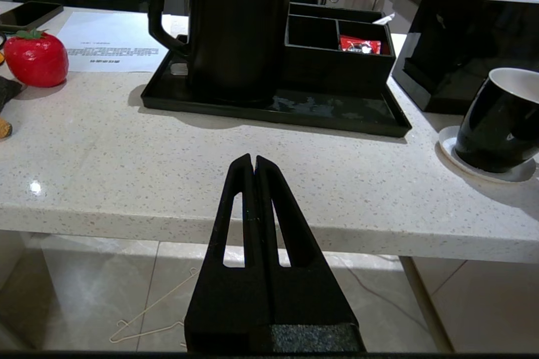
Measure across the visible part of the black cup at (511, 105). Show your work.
Actual size ≈ 12.1 cm
Edge pixels: (490, 171), (524, 69)
Size in the image = sqrt((524 - 490)^2 + (171 - 69)^2) = 108 px
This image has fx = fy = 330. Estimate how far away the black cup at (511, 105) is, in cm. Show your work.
Distance = focal length * actual size / size in the image = 330 * 12.1 / 108 = 37.0 cm
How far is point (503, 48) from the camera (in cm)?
42.6
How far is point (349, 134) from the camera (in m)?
0.43
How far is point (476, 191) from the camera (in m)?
0.36
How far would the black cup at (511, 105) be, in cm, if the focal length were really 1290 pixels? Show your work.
Distance = focal length * actual size / size in the image = 1290 * 12.1 / 108 = 144.5 cm
